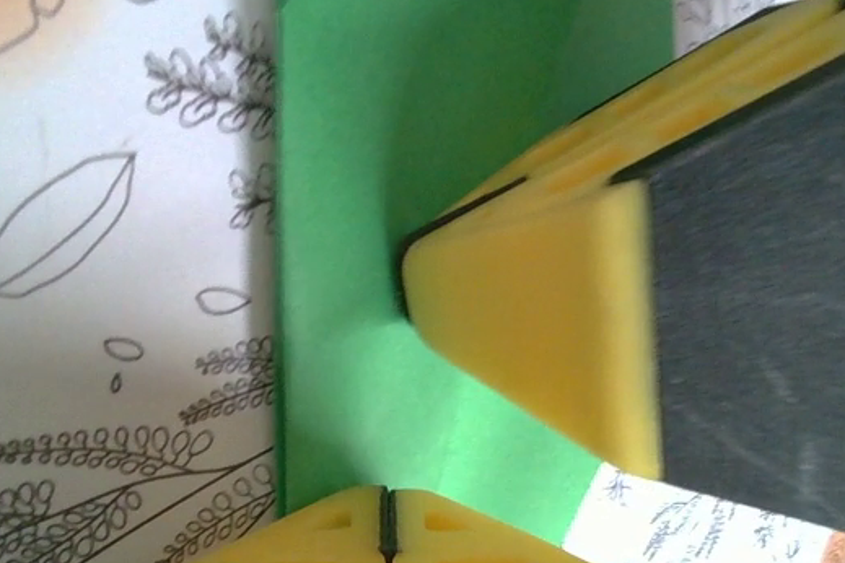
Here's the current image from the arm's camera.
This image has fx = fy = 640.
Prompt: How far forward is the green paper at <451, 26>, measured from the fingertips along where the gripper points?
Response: 3.6 centimeters

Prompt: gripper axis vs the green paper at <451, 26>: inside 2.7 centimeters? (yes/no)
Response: no

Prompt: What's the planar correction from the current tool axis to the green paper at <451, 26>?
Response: 1.0 centimeters to the right, then 6.6 centimeters up

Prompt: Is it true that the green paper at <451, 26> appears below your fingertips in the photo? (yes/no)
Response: no

